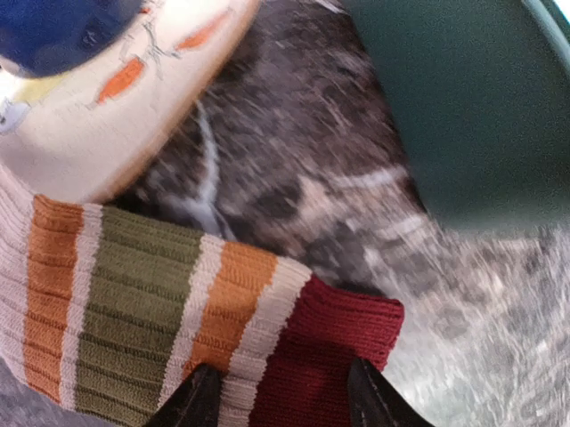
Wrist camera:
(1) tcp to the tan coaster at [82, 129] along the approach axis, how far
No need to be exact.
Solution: 4cm
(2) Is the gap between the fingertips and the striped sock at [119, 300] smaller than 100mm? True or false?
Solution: true
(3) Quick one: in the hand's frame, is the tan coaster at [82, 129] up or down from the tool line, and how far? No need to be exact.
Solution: 7cm up
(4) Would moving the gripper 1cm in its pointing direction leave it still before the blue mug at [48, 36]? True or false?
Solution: true
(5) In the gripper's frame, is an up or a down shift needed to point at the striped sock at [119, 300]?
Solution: up
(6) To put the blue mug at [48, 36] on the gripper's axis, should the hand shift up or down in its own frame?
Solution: up
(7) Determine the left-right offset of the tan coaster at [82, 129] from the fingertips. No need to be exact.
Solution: 8cm left
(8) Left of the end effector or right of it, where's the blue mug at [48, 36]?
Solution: left
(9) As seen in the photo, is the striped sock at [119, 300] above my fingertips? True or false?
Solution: true
